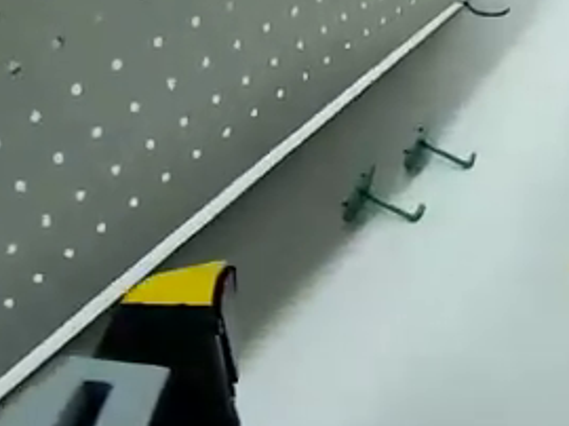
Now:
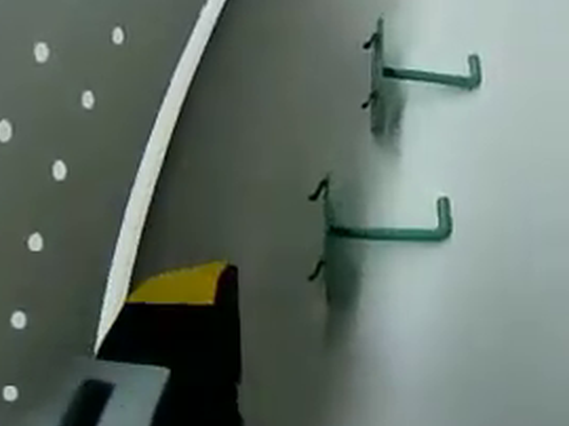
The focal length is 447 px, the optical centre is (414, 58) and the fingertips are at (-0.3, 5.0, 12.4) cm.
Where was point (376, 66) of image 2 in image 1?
[420, 138]
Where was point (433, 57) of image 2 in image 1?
[454, 148]
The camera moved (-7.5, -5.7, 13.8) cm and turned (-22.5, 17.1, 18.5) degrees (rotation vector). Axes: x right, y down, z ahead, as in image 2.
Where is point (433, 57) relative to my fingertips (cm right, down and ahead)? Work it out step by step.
In image 1: (454, 148)
Lens distortion: small
Corrected for the turn = (454, 148) rotated by (22.5, -17.1, -18.5) degrees = (318, -24)
Shift in x = 318 - 433 = -115 px
Pixels from centre = 318 - 414 = -96 px
Depth = (focal length · move right - pixels from centre · move ahead) / shift = (447 · (-7.5) - (-96) · 13.8) / (-115) = (-3352.5 - (-1324.8)) / (-115) = -2027.7 / (-115) = 17.6 cm
Right of the camera = (x - centre x) · depth / focal length = (433 - 414) · 17.6 / 447 = 0.7 cm
Down from the camera = (y - centre y) · depth / focal length = (57 - 58) · 17.6 / 447 = 0.0 cm
From the fingertips = (right, down, depth) - fingertips = (0.7, 0.0, 17.6) - (-0.3, 5.0, 12.4) = (1.0, -5.0, 5.2) cm
Is that point where the fingertips would close? no
